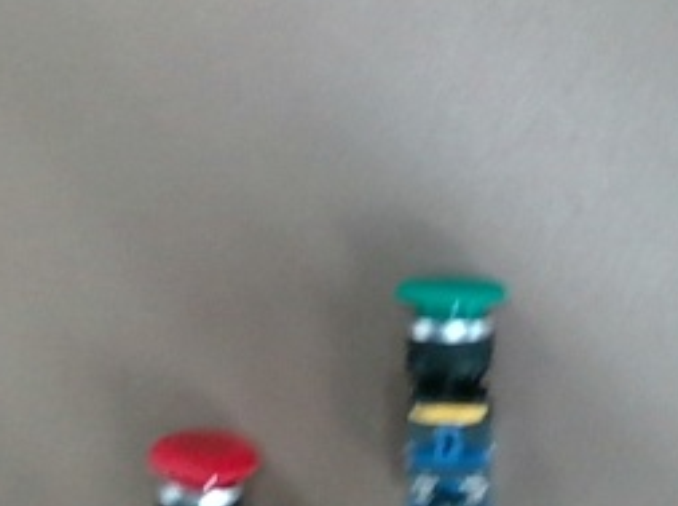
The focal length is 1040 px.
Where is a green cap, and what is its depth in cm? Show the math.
Pixel: (440, 298)
Opposite edges: (397, 298), (505, 298)
Apparent span = 505 - 397 = 108 px
Actual span ≈ 3.6 cm
Distance = focal length * actual span / apparent span = 1040 * 3.6 / 108 = 34.7 cm
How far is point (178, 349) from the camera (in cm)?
38.4
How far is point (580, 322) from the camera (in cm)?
36.4
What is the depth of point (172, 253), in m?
0.384
